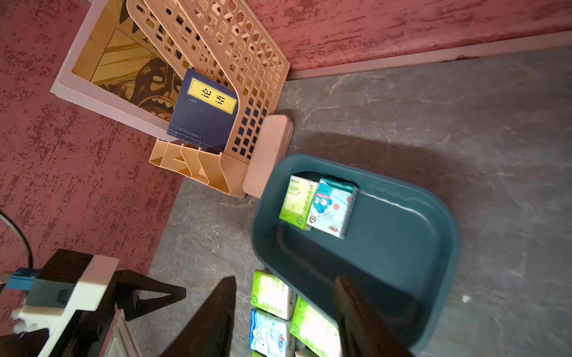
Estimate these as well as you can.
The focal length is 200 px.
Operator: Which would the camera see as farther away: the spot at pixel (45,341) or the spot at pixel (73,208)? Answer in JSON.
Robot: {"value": "spot at pixel (73,208)"}
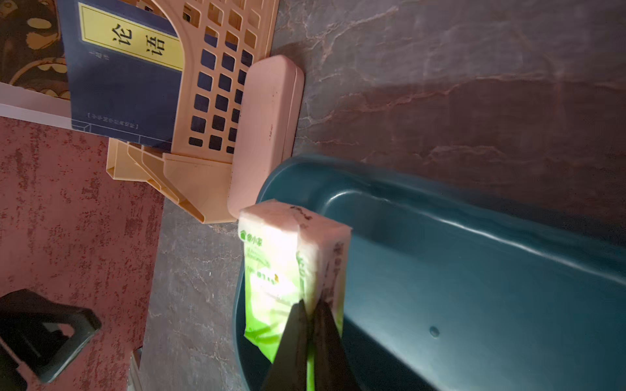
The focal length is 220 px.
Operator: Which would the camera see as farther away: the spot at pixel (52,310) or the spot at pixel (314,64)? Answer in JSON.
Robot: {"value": "spot at pixel (314,64)"}
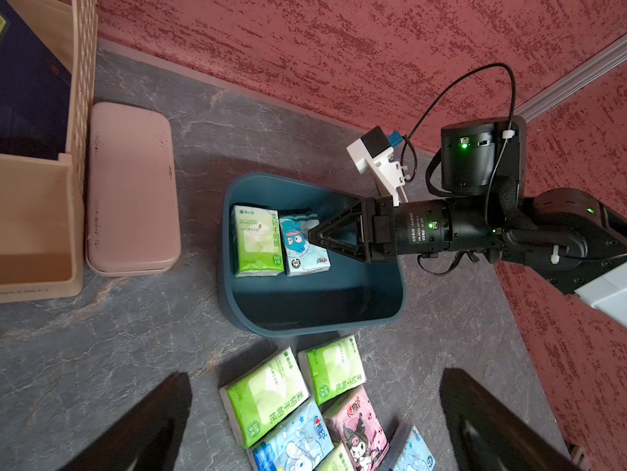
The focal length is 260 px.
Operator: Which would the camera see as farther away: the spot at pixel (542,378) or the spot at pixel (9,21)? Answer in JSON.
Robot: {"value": "spot at pixel (542,378)"}
